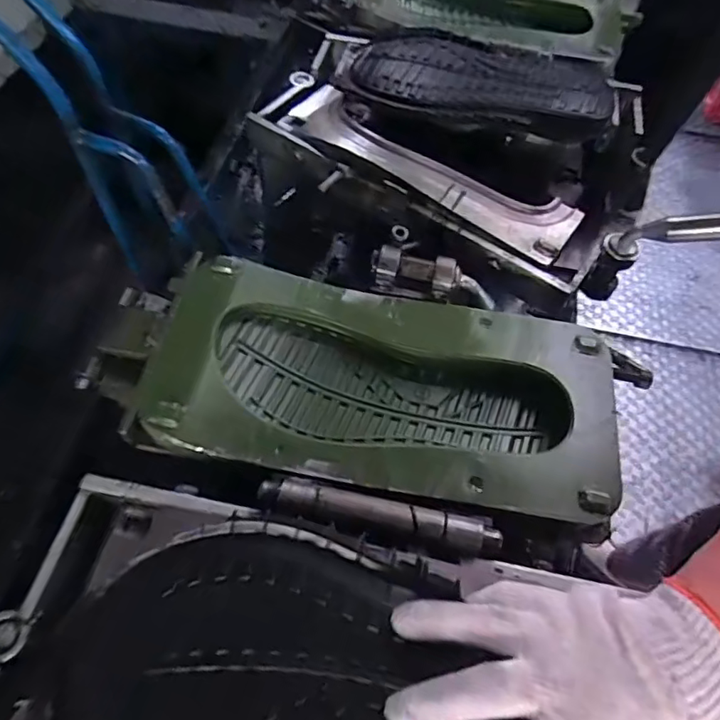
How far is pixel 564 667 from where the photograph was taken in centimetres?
26.9

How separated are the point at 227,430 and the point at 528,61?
0.523 m

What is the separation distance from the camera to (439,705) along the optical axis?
10.25 inches

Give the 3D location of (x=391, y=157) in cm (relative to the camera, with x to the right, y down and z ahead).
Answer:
(3.1, -20.1, 53.7)

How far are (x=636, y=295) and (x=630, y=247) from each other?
1098 mm

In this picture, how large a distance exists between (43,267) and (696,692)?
150.2 cm

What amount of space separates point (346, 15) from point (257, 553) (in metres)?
0.687

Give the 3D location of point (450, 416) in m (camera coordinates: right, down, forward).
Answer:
(0.073, 0.046, 0.437)

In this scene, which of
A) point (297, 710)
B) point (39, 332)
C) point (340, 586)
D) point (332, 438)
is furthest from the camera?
point (39, 332)

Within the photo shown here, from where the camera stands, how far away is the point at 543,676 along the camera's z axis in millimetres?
267

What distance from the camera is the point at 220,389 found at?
1.327ft

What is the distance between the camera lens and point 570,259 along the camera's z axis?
70.1cm

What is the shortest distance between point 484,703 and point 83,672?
0.215 metres

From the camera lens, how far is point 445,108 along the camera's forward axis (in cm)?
55.4

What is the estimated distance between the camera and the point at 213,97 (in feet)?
4.318

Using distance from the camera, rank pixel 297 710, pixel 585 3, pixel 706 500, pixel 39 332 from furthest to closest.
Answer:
1. pixel 39 332
2. pixel 706 500
3. pixel 585 3
4. pixel 297 710

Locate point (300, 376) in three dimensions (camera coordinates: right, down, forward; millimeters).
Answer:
(-49, 14, 441)

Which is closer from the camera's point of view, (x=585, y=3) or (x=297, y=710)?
(x=297, y=710)

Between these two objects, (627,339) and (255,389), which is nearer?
(255,389)

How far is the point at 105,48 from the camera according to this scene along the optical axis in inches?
47.47

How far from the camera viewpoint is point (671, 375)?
1371 mm

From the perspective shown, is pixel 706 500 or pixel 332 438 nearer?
pixel 332 438

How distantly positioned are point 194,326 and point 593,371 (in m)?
0.316
